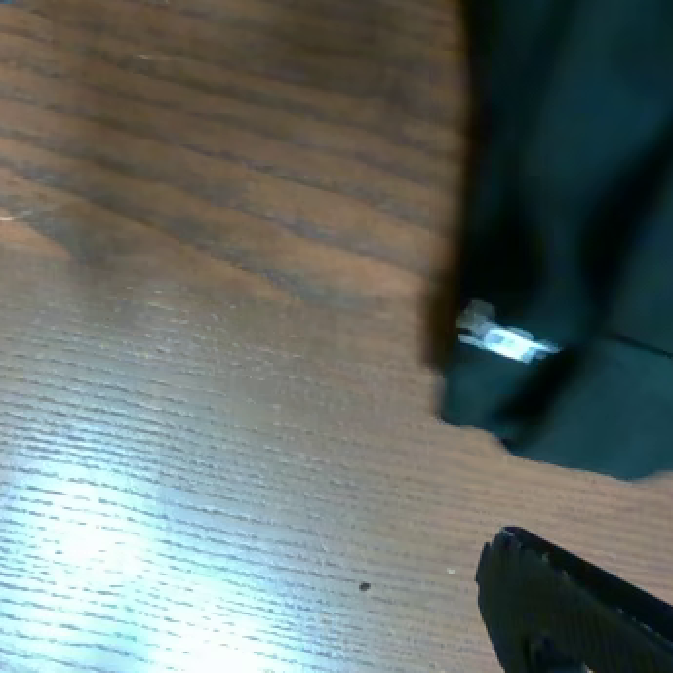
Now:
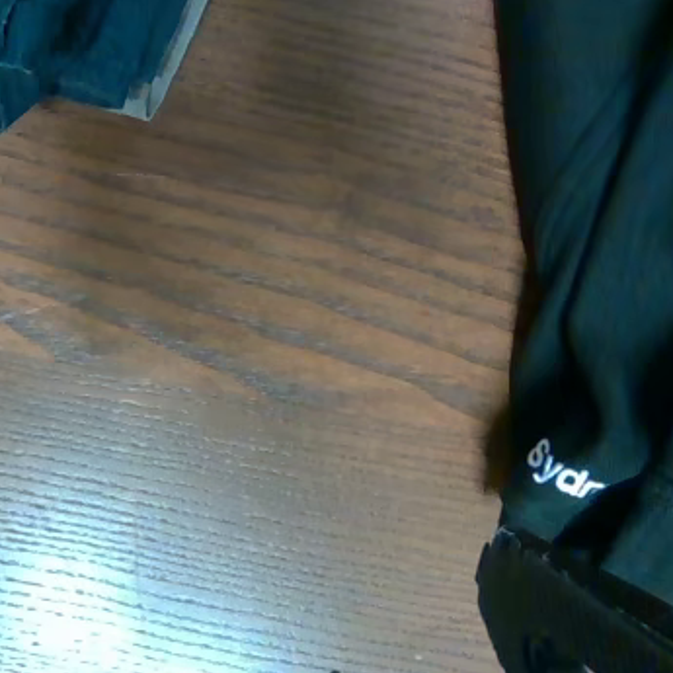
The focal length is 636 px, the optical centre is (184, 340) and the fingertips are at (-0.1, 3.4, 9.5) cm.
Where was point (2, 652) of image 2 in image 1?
[26, 560]
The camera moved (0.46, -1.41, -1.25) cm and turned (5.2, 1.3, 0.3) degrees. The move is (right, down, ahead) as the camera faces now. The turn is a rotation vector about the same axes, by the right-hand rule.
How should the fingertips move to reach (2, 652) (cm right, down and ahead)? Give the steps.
Same point in image 1: (26, 560)
Lens distortion: small
With the camera's turn undone = (26, 560) rotated by (-5.2, -1.3, -0.3) degrees = (6, 629)
Disparity in y = 629 - 652 = -23 px
Pixels from centre = 629 - 340 = 289 px
Depth = (focal length * move down - pixels from centre * move ahead) / disparity = (636 * (-1.41) - 289 * (-1.25)) / (-23) = (-896.76 - (-361.25)) / (-23) = -535.51 / (-23) = 23.3 cm
Right of the camera = (x - centre x) * depth / focal length = (2 - 184) * 23.3 / 636 = -6.7 cm
Down from the camera = (y - centre y) * depth / focal length = (652 - 340) * 23.3 / 636 = 11.4 cm
From the fingertips = (right, down, depth) - fingertips = (-6.7, 11.4, 23.3) - (-0.1, 3.4, 9.5) = (-6.6, 8.0, 13.8) cm
Between the fingers? no
